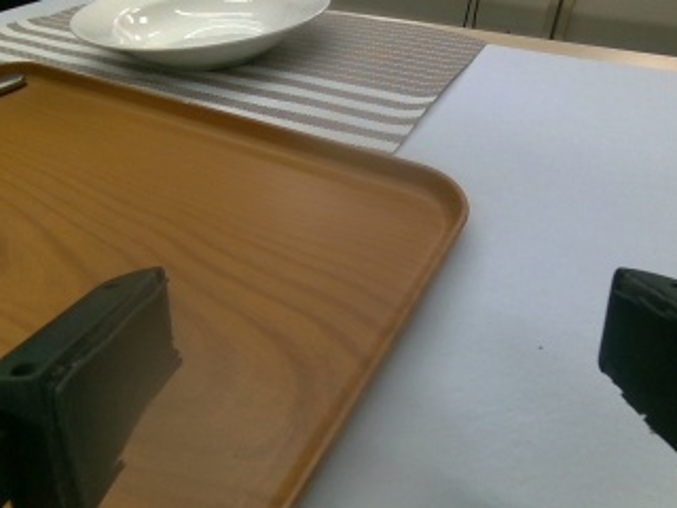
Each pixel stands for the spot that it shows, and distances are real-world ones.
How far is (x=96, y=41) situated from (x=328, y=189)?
0.233 m

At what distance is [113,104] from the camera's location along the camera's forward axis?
312 millimetres

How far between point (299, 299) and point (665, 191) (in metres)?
0.196

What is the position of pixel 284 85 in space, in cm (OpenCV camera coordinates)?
(-3.9, -12.3, 33.5)

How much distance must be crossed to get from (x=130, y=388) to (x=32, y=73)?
37.7cm

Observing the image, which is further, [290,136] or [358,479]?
[290,136]

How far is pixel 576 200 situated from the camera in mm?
230

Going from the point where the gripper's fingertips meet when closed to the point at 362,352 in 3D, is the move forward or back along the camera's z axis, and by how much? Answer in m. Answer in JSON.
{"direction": "forward", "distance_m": 0.053}

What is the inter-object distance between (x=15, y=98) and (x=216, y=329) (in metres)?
0.279

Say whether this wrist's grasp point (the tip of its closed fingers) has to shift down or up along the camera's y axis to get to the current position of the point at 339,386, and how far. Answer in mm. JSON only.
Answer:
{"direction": "down", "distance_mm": 38}

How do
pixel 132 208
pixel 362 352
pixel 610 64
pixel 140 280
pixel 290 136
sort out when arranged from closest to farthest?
1. pixel 140 280
2. pixel 362 352
3. pixel 132 208
4. pixel 290 136
5. pixel 610 64

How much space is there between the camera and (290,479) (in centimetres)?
13.4

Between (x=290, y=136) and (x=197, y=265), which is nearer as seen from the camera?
(x=197, y=265)

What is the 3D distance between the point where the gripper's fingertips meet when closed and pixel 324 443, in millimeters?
54

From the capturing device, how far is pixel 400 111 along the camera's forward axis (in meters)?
0.300

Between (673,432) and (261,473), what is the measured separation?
4.13 inches

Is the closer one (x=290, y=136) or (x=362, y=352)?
(x=362, y=352)

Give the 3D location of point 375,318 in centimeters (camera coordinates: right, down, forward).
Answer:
(1.4, 2.5, 17.6)

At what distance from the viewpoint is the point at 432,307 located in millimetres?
183

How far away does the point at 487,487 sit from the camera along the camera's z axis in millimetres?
134

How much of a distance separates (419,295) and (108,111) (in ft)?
0.827

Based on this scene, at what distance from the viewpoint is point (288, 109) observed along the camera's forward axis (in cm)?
30.7

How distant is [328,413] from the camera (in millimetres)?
149

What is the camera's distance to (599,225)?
21.5 centimetres

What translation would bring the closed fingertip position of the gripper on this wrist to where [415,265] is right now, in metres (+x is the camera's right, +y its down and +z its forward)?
(0.023, -0.002, 0.082)

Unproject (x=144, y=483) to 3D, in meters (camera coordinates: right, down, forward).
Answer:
(-0.057, 0.068, 0.135)

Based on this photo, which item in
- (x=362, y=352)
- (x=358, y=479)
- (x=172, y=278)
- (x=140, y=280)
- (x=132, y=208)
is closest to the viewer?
(x=140, y=280)
